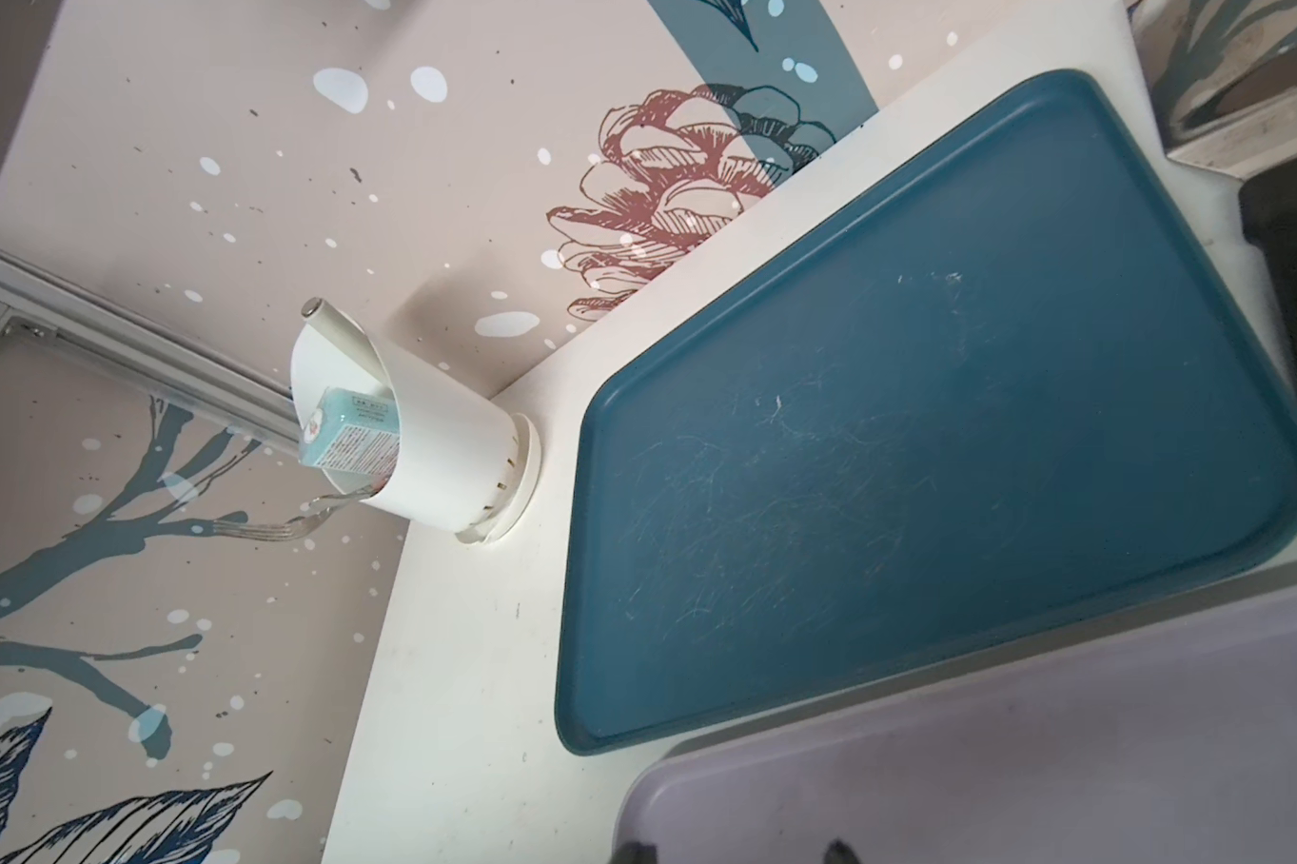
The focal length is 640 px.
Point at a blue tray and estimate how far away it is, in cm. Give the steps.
Location: (971, 433)
Opposite edges: (557, 673), (1216, 277)
Apparent size = √((1216 - 557)² + (673 - 277)²) = 769 px
Actual size ≈ 38.5 cm
Distance = focal length × actual size / apparent size = 640 × 38.5 / 769 = 32.0 cm
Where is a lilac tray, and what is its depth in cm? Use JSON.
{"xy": [1256, 841], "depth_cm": 18.6}
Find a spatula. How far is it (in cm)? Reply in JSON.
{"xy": [1244, 60], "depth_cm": 27.7}
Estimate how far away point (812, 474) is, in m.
0.343
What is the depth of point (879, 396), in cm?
33.4
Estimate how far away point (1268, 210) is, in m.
0.232
